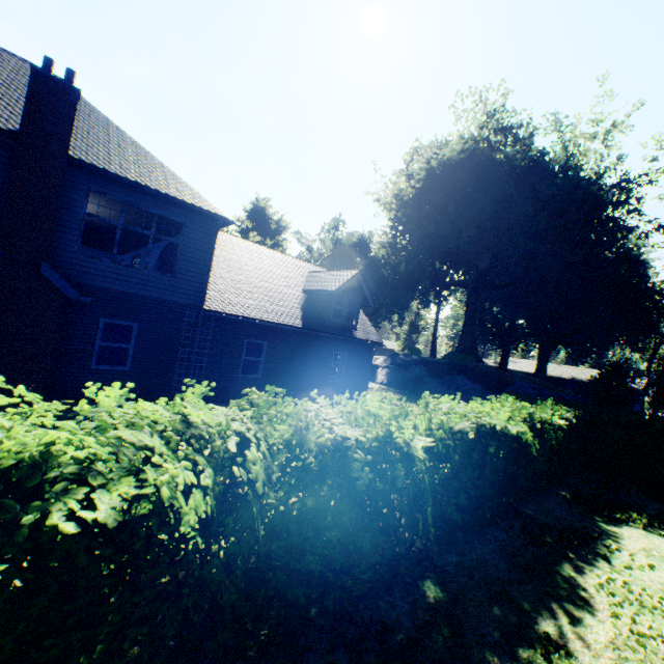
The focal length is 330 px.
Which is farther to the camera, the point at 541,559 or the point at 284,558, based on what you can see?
the point at 541,559

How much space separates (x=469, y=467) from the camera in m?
6.48

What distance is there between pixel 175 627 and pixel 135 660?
113 centimetres

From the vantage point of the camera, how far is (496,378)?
89.1 feet

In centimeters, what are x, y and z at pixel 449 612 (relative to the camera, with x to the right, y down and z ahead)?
(154, 368, 436)

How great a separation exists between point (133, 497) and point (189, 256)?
10.9m

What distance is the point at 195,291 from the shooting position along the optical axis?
1220 cm

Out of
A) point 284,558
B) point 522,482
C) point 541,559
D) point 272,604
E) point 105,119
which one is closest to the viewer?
point 284,558

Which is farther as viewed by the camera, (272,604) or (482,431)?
(482,431)

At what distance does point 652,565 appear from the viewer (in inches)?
251

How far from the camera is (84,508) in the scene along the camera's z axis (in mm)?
2227

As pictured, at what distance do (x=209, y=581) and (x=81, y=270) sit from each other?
1031 cm

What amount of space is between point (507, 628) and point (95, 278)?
491 inches

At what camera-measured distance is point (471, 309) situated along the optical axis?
43688mm

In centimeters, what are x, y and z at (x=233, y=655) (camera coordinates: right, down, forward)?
(-95, 314, 323)

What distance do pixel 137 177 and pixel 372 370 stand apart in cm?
2520

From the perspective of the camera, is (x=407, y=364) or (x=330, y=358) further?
(x=407, y=364)

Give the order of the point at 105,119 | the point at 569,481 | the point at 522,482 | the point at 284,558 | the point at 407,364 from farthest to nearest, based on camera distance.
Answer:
the point at 407,364
the point at 105,119
the point at 569,481
the point at 522,482
the point at 284,558

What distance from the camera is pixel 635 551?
693 centimetres

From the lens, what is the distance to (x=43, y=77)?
336 inches

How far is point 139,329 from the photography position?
11117mm

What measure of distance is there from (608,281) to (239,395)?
46.7 meters

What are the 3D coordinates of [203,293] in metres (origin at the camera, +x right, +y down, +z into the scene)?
(-4.79, -1.45, 12.41)
